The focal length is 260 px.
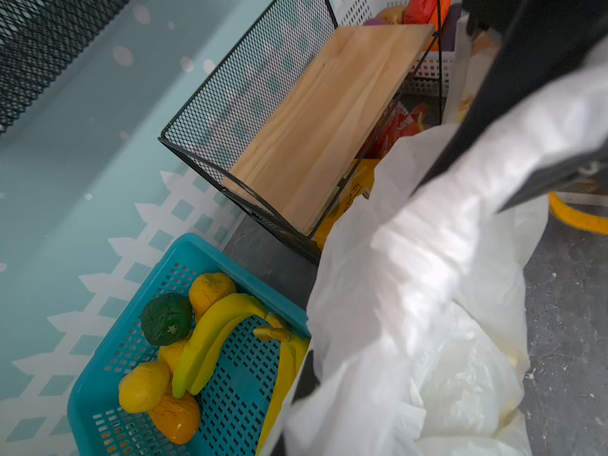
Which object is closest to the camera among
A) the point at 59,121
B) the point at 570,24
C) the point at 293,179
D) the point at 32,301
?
the point at 570,24

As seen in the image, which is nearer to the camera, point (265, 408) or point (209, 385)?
point (265, 408)

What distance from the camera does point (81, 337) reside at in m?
0.432

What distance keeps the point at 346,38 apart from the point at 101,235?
1.472ft

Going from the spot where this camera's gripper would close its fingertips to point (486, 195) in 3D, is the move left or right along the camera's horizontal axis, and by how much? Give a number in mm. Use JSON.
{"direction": "right", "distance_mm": 24}

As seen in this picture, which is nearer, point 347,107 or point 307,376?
point 307,376

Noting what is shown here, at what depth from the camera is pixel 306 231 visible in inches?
9.79

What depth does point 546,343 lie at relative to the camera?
0.256 m

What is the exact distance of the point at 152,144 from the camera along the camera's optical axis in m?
0.414

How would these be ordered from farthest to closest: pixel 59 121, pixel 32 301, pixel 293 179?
1. pixel 32 301
2. pixel 59 121
3. pixel 293 179

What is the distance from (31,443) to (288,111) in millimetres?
594

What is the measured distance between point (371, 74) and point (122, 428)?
534 mm

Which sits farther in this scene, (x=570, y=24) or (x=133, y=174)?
(x=133, y=174)

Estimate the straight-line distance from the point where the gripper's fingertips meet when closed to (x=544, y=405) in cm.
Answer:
30.0

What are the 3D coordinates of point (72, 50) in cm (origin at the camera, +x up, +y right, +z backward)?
(12.3, -17.0, -20.1)

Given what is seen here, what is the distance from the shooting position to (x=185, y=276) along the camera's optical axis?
17.23 inches

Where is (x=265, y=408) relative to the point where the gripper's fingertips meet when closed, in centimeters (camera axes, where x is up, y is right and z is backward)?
(-17.9, -5.8, -26.3)

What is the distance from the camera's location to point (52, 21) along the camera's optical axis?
0.202 metres

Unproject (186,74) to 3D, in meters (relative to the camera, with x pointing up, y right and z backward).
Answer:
(0.229, -0.185, -0.417)

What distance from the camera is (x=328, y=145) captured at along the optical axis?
28.2 centimetres

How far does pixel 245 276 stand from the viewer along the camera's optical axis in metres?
0.335

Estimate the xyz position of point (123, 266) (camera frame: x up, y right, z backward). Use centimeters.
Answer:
(-5.7, -28.9, -44.2)

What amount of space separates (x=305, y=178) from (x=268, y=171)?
0.055m

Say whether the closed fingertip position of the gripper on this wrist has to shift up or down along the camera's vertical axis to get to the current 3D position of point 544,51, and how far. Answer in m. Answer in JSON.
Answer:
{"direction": "up", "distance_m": 0.083}

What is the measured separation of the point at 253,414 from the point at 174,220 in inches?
12.60

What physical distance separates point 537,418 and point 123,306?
581mm

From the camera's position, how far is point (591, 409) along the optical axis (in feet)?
0.738
